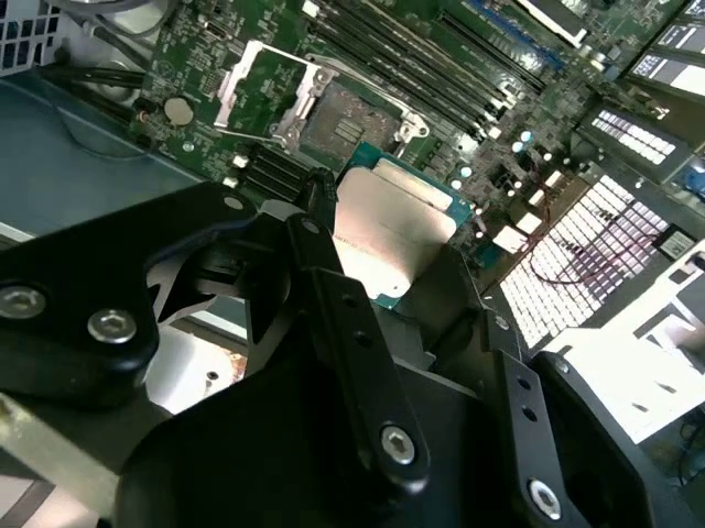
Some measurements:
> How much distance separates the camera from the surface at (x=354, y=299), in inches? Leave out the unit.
3.6
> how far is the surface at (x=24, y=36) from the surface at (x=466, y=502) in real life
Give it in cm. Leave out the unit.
34.6
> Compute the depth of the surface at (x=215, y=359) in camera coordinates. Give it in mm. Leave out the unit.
450
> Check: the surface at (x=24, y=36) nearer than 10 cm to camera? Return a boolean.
false
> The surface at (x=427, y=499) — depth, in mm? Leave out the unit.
66
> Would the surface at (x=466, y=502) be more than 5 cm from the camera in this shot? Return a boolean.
true
